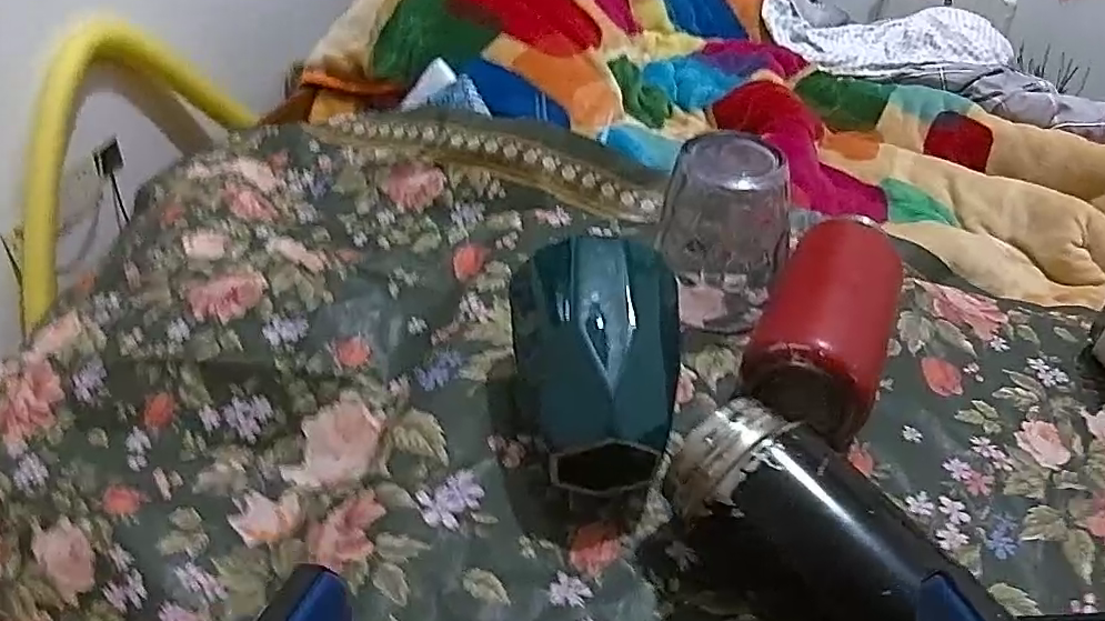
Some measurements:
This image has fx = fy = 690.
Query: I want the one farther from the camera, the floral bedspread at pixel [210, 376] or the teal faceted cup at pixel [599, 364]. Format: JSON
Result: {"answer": "floral bedspread"}
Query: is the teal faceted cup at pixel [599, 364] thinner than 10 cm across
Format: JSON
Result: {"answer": true}
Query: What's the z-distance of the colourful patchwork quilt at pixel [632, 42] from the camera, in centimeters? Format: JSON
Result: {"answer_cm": 78.2}
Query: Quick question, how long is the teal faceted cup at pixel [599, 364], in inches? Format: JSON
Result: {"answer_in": 4.1}
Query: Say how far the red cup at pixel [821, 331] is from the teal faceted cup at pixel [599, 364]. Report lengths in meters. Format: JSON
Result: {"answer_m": 0.093}
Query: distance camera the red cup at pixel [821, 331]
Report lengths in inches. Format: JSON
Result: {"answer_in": 10.7}
